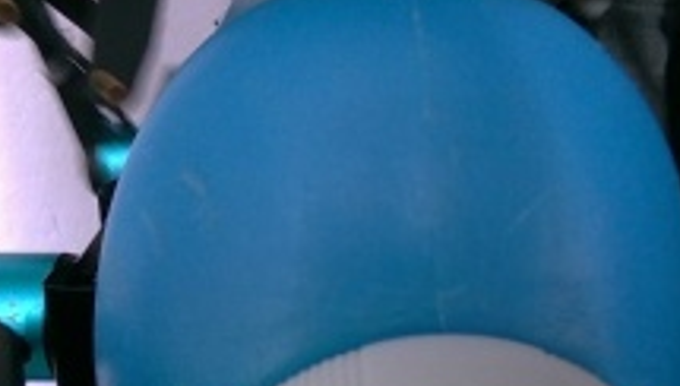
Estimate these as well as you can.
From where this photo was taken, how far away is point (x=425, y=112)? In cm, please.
7.7 cm
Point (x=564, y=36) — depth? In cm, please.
8.3 cm
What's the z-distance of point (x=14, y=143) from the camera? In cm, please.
26.5 cm
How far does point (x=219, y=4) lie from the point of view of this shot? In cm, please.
25.7 cm
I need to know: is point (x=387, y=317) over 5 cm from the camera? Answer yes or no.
yes
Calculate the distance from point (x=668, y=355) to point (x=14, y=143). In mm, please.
251 mm
